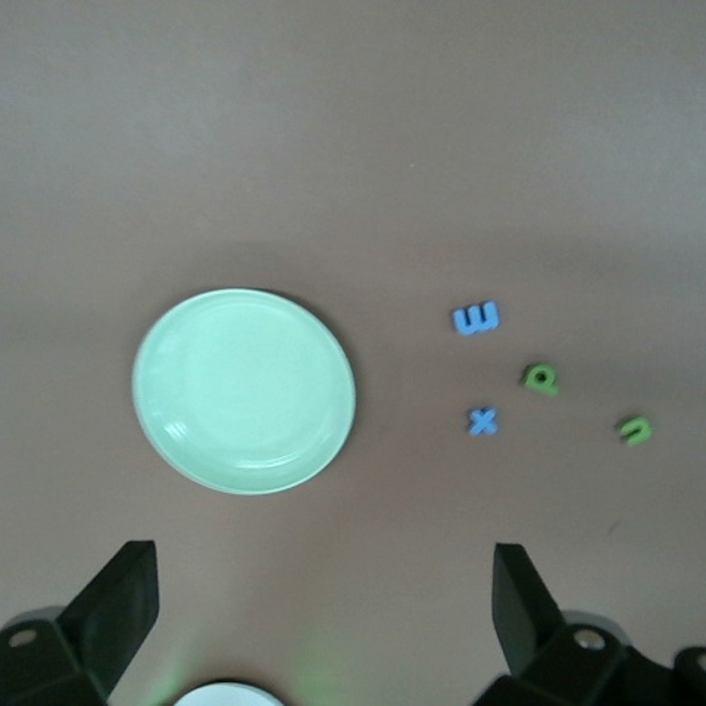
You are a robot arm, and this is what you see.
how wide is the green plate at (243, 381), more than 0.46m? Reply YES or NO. NO
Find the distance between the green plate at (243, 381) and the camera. 53.4cm
